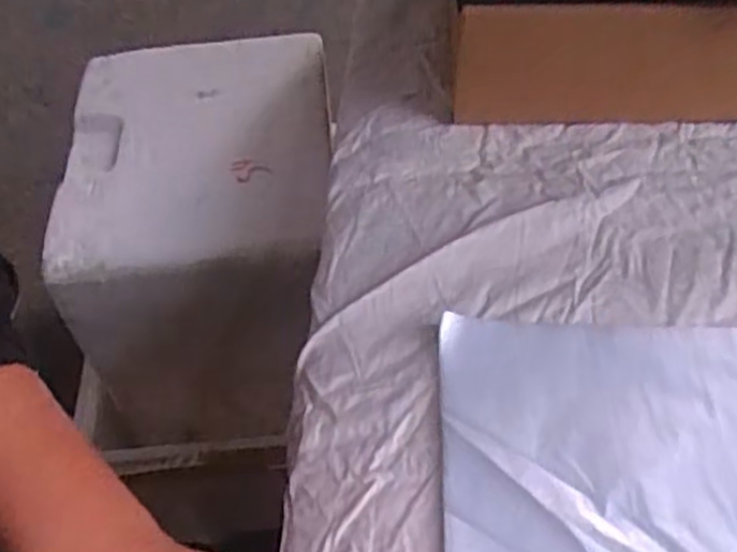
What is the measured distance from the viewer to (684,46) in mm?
468

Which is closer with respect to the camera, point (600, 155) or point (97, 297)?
point (600, 155)

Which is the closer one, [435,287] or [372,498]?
[372,498]

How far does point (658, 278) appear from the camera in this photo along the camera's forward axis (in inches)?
17.43

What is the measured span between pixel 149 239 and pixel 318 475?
0.375 metres

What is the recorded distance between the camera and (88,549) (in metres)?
0.284

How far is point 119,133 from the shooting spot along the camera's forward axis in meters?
0.792

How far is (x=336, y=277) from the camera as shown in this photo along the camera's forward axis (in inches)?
18.33

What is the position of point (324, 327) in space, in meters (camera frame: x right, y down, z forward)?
(-0.025, 0.029, 0.438)

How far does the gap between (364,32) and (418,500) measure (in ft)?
1.397

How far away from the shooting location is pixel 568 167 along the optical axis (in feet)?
1.634

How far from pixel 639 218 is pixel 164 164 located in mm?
471

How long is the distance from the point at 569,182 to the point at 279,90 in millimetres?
398

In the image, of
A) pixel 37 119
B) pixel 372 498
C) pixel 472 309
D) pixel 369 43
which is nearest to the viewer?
pixel 372 498

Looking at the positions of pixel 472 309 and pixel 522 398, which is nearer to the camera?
pixel 522 398

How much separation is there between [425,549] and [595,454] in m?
0.093

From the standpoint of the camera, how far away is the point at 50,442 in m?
0.309

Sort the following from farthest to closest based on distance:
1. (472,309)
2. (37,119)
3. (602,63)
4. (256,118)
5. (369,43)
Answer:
1. (37,119)
2. (256,118)
3. (369,43)
4. (602,63)
5. (472,309)

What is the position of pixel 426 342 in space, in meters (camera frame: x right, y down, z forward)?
(0.031, 0.036, 0.425)

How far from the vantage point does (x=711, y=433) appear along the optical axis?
37.8 cm

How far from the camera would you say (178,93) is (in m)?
0.808

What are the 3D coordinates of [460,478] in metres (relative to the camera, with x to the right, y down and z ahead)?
(0.044, 0.096, 0.370)

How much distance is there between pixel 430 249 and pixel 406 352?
6.8 centimetres
